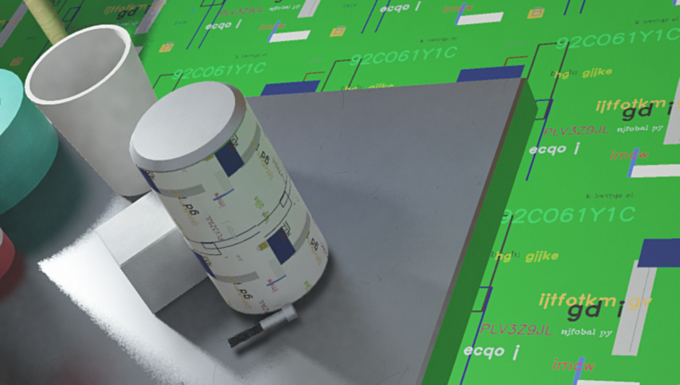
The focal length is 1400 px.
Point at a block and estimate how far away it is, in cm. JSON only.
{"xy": [151, 252], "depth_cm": 79.2}
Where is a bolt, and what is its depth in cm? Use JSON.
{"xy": [265, 325], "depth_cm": 76.3}
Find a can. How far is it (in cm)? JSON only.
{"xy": [230, 196], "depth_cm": 71.7}
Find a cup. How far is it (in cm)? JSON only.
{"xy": [100, 107], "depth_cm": 84.5}
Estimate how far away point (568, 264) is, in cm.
166.9
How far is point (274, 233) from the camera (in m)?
0.74
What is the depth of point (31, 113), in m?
0.95
